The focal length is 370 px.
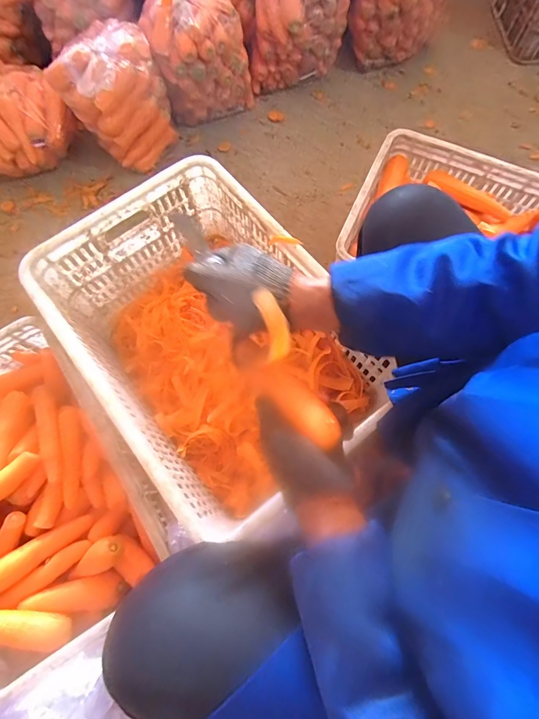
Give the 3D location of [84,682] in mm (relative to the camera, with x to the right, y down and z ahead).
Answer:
(-235, 410, 465)

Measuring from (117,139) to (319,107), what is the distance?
617mm

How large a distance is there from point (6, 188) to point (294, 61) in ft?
3.087

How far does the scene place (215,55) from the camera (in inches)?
37.23

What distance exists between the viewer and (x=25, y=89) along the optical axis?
96.9cm

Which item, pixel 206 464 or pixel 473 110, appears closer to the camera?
pixel 206 464

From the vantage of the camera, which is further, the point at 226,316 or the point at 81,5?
the point at 81,5

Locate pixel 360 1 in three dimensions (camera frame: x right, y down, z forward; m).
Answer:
(0.254, -1.005, 1.027)

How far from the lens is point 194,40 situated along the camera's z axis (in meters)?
0.908

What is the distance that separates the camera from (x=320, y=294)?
36.9 cm

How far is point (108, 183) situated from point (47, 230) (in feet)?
0.745

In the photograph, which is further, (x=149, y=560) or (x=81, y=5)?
(x=81, y=5)

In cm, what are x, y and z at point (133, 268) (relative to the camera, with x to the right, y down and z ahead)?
(-30.5, -20.4, 82.2)

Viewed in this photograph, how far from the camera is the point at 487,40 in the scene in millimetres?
1179

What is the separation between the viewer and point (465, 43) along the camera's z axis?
1174mm

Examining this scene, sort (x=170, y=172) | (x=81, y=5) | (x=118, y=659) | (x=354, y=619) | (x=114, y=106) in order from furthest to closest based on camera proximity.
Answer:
(x=81, y=5)
(x=114, y=106)
(x=170, y=172)
(x=118, y=659)
(x=354, y=619)

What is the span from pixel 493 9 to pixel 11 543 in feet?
6.355

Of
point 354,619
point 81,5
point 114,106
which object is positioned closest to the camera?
point 354,619

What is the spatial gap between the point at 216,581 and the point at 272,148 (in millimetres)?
1134

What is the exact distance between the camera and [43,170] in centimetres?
109.1

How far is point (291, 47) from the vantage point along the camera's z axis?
104.9 cm

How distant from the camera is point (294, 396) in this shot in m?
0.370

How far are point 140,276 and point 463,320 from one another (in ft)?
2.385
